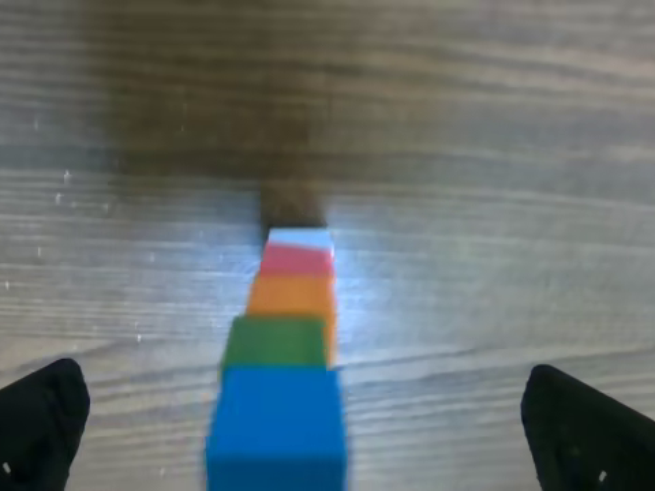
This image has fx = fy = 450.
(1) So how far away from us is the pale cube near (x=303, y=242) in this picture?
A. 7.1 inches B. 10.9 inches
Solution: A.
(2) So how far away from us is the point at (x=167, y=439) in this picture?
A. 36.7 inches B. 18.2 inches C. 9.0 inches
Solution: C.
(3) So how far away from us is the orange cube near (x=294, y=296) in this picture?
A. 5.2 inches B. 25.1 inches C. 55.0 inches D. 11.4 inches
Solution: A.
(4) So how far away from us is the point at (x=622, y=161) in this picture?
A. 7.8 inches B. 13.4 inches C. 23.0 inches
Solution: A.
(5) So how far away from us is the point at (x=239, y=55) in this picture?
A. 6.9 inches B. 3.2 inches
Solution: A.
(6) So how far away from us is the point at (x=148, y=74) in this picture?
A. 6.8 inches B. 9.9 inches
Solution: A.
